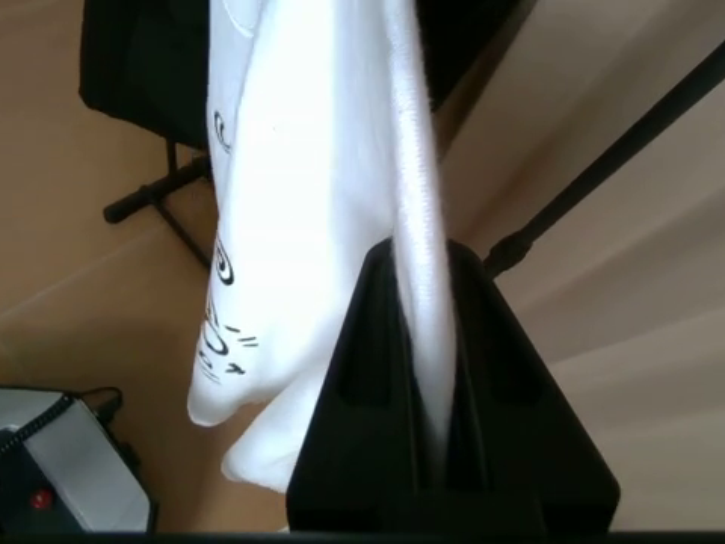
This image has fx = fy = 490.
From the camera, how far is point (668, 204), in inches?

approximately 22.9in

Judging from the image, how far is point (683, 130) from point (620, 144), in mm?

approximately 223mm

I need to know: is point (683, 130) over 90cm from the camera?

no

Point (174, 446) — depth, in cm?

approximately 106.6cm

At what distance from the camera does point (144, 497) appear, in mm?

approximately 823mm

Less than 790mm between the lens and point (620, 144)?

yes

